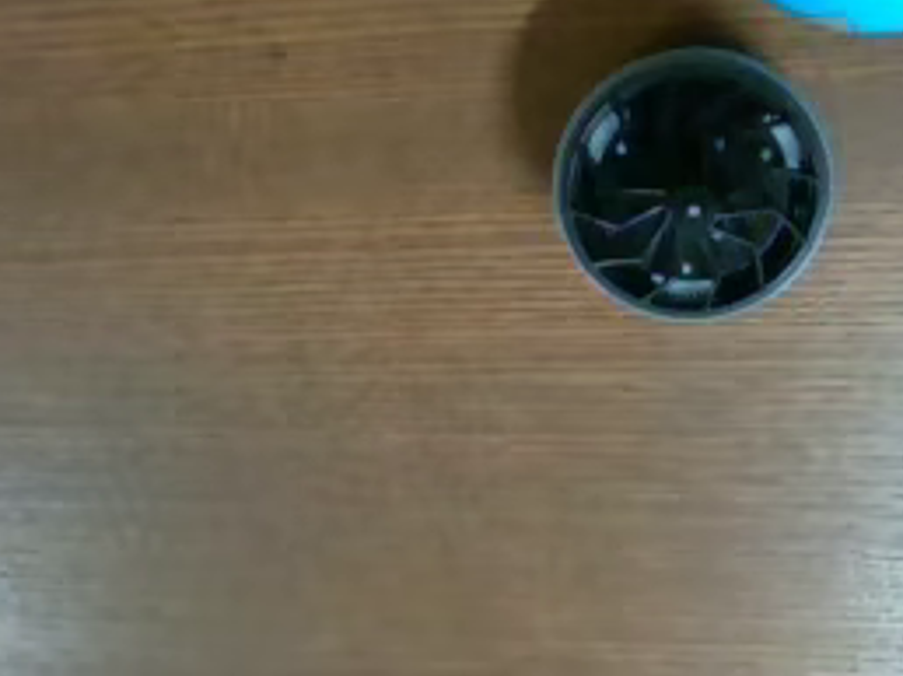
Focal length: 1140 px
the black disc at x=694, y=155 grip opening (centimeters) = 5.0
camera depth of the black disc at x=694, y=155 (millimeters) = 209
